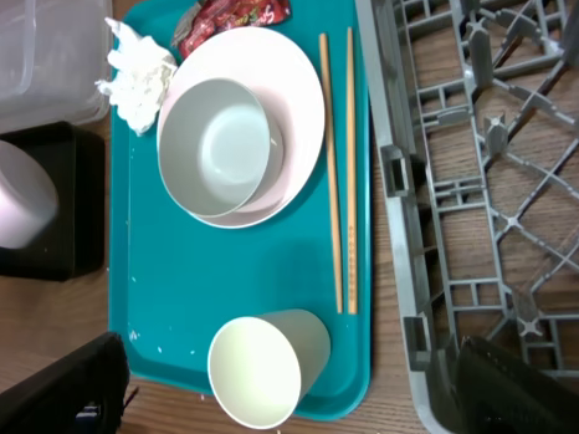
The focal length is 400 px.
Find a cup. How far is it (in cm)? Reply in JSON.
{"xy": [270, 352], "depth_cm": 29.0}
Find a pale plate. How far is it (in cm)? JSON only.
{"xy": [250, 55], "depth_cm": 37.5}
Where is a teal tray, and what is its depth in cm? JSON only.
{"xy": [198, 276], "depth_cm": 41.2}
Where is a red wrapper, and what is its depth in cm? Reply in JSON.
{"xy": [231, 6], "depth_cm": 36.9}
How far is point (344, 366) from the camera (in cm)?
33.7
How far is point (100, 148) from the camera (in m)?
0.480
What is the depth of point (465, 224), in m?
0.294
